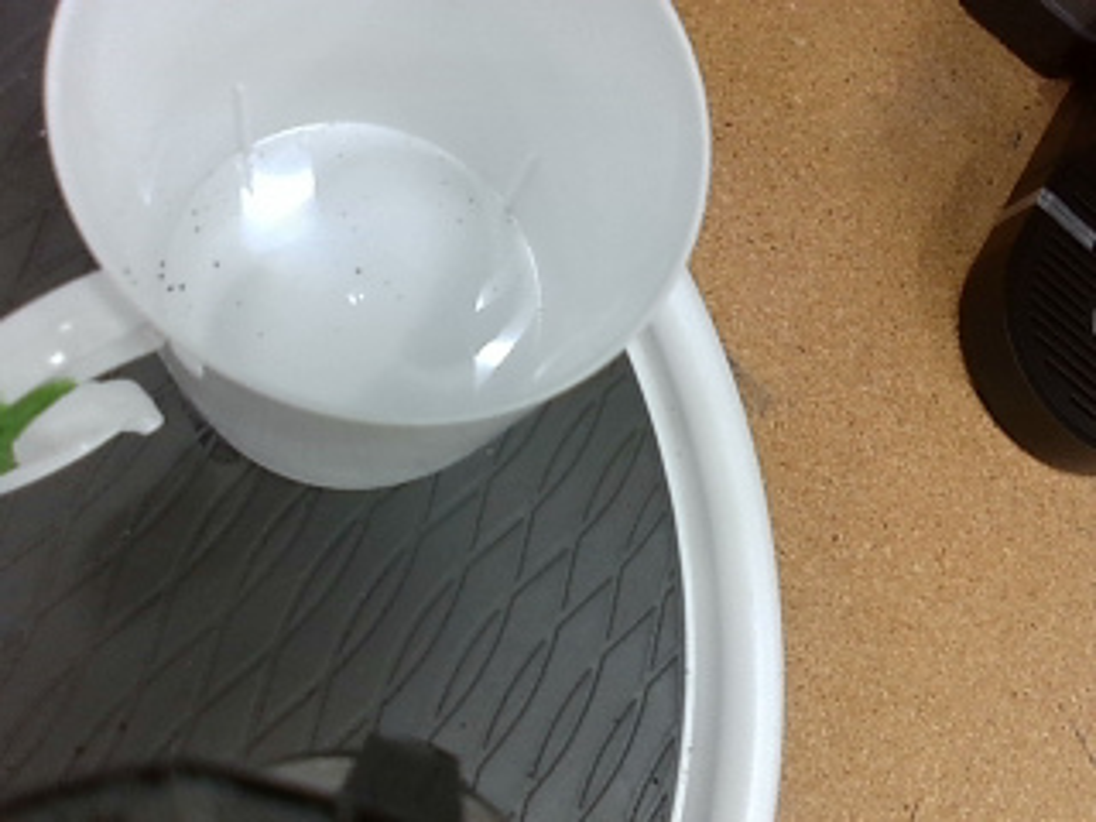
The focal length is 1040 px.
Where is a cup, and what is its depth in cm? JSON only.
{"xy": [381, 220], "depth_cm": 18.5}
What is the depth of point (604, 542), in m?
0.198
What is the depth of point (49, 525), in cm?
17.2
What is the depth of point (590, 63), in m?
0.143
